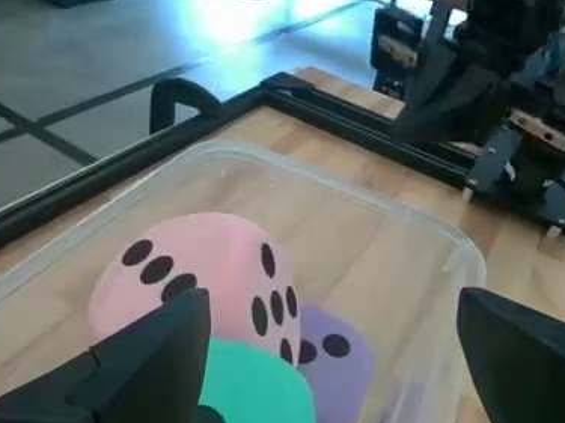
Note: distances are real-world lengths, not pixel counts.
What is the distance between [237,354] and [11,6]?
360.7 cm

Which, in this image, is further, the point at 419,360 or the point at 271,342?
the point at 419,360

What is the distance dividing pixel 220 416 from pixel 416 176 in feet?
1.69

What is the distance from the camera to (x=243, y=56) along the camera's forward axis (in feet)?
10.05

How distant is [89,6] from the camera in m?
3.31

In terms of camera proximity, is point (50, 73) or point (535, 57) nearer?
point (535, 57)

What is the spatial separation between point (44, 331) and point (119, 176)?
0.20 m

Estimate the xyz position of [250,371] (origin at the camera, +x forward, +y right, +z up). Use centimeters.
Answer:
(17.0, -1.1, -5.6)

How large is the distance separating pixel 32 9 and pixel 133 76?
1.06m

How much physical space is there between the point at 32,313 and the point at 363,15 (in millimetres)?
4161

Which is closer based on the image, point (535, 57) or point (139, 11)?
point (535, 57)

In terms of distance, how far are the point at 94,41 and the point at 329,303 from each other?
2919mm

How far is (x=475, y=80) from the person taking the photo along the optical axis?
0.33 meters

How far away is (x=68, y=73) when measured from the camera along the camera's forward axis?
8.320ft

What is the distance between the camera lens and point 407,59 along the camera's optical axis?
1.276 ft

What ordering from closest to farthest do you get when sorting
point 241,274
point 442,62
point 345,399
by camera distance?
point 241,274 < point 345,399 < point 442,62

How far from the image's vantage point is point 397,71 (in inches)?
15.87

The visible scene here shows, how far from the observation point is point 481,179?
1.927 feet

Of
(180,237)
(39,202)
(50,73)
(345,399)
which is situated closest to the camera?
(180,237)

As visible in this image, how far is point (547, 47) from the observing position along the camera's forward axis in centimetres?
35.3

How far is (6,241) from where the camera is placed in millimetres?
417

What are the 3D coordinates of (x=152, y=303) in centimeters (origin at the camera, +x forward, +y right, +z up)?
(20.3, -5.4, -3.8)

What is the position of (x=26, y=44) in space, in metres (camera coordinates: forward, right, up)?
(2.706, -1.395, 0.911)
